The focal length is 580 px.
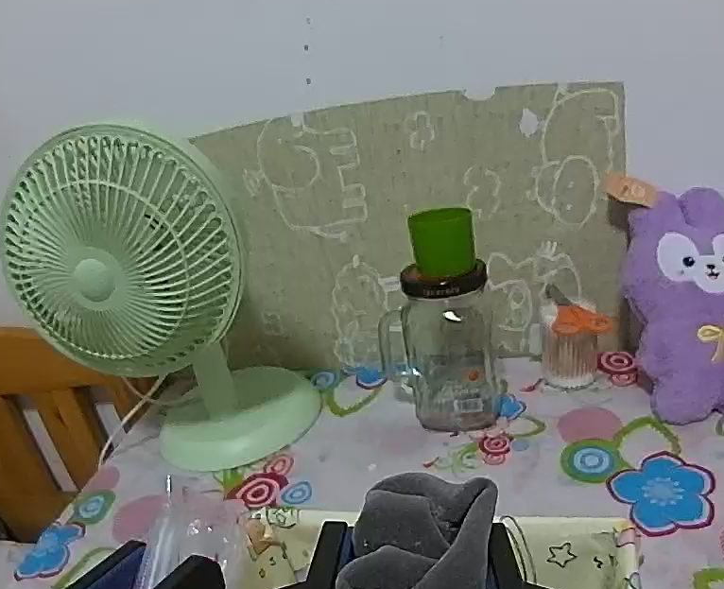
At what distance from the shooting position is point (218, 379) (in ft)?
1.831

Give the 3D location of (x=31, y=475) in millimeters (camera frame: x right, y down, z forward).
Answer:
(-557, 273, 823)

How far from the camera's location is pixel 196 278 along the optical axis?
424 mm

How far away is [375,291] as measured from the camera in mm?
629

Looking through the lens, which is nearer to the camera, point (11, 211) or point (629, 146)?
point (11, 211)

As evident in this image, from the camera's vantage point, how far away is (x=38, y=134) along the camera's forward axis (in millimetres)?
633

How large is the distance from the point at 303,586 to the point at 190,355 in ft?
1.333

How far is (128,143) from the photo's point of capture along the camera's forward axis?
0.385m

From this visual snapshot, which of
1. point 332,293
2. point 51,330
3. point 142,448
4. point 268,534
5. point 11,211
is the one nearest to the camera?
point 268,534

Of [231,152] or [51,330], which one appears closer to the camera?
[51,330]

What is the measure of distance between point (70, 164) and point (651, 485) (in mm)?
496

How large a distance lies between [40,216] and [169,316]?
0.133 m

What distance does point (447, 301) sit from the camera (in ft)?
1.513

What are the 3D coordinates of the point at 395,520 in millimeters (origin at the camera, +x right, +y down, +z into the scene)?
(6, 42, 103)

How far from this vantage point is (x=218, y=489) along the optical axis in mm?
484

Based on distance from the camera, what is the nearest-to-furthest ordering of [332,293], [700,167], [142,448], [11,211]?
[11,211] → [700,167] → [142,448] → [332,293]

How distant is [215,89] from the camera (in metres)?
0.581

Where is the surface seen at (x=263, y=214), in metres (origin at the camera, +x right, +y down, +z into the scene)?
(-0.107, -0.088, 0.623)

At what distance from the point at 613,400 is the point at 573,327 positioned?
0.085 meters

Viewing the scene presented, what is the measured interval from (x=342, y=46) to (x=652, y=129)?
1.025 feet

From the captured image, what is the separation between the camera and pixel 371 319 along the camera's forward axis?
0.642 meters

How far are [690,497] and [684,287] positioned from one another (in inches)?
7.25
